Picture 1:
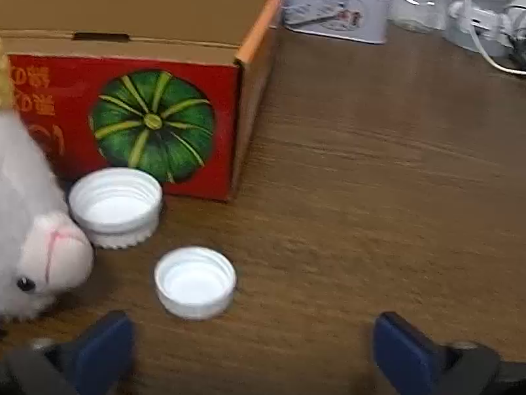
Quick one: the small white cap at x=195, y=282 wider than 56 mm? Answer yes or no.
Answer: No
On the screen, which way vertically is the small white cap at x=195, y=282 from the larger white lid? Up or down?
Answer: down
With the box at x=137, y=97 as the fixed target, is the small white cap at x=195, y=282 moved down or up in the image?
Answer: up
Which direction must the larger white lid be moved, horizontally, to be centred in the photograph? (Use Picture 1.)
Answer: right
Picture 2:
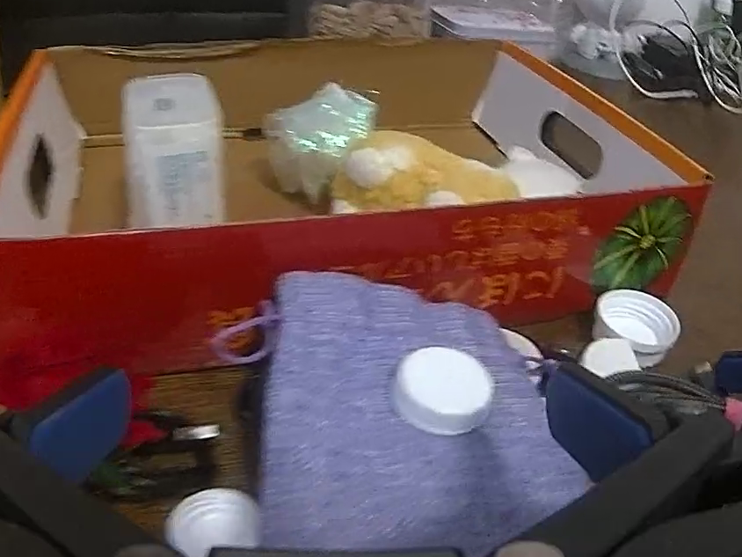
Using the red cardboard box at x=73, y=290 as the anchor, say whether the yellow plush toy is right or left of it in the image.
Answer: right
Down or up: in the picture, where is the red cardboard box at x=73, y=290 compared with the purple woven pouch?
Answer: up
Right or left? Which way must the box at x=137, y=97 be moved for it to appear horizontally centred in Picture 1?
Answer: right
